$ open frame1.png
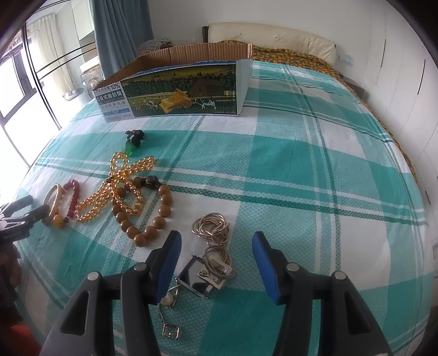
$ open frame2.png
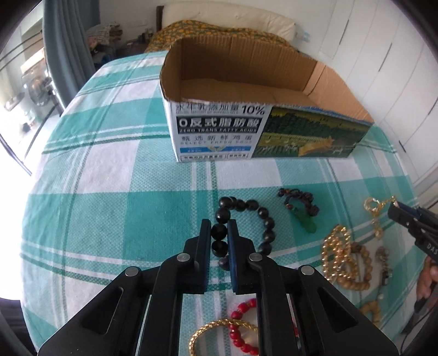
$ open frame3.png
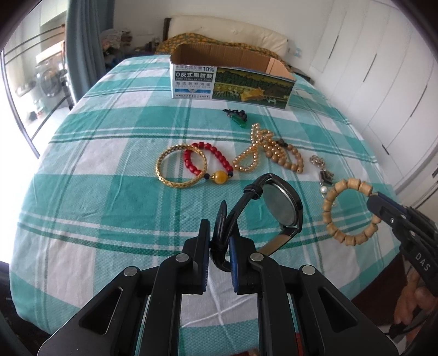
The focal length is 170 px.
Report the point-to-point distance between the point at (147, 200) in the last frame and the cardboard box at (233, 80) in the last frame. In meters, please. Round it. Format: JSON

{"answer_m": 0.28}

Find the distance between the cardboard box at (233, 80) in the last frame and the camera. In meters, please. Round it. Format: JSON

{"answer_m": 0.30}

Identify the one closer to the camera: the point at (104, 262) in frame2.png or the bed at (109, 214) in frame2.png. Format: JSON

{"answer": "point at (104, 262) in frame2.png"}

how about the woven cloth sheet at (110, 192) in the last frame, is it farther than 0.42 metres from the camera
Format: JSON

{"answer": false}

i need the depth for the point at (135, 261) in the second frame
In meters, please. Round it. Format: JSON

{"answer_m": 0.14}

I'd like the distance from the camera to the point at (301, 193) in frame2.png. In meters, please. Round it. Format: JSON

{"answer_m": 0.19}

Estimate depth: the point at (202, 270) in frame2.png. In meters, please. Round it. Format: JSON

{"answer_m": 0.07}

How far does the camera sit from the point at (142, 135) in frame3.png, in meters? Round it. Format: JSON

{"answer_m": 0.24}

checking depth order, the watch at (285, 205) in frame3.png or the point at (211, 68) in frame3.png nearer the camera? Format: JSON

{"answer": "watch at (285, 205) in frame3.png"}

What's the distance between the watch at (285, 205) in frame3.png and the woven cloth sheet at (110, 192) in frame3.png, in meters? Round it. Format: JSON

{"answer_m": 0.19}

